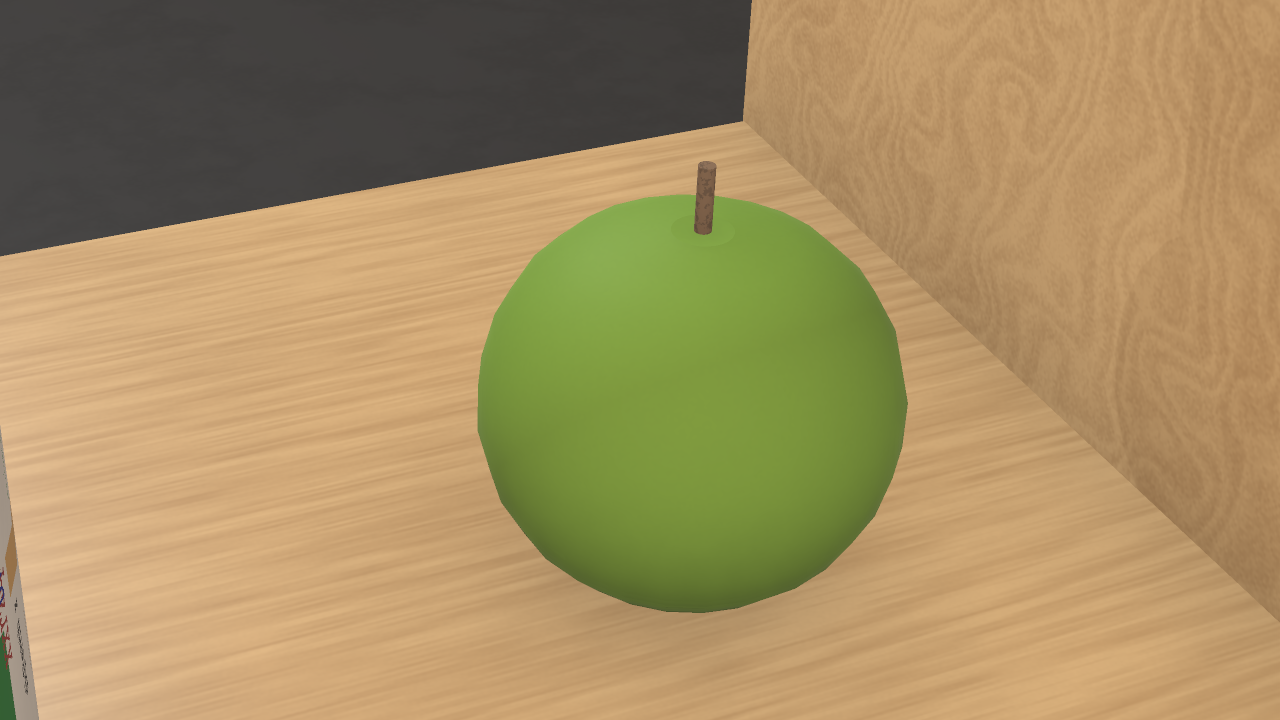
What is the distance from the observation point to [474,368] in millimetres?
389

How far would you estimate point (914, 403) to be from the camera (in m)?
0.386

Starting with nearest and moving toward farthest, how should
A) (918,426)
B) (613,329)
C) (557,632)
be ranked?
(613,329) → (557,632) → (918,426)

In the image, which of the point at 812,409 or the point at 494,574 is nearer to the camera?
the point at 812,409

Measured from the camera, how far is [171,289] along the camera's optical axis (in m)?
0.406

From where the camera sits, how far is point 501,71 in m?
1.128

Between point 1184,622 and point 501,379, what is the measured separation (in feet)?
0.357

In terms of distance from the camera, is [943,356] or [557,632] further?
[943,356]

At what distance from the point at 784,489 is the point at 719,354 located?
0.020m

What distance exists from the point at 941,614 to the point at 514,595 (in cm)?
6.3

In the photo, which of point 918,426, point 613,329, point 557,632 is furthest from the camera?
point 918,426

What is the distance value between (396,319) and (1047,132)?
0.382ft

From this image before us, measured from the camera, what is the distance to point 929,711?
1.054 ft

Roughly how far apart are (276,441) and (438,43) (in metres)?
0.802

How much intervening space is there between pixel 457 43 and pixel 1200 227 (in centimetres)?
84.3

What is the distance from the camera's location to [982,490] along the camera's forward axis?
36.6cm

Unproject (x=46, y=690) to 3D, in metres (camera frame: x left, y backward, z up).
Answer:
(0.082, -0.317, -0.046)

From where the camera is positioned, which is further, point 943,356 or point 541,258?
point 943,356

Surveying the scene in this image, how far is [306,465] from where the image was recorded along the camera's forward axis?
36.4cm

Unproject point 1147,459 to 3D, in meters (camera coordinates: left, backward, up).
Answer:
(-0.080, -0.364, -0.016)

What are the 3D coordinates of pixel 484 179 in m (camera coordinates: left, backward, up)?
(0.030, -0.445, 0.035)

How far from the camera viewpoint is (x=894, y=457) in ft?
1.060

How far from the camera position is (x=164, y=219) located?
3.258ft
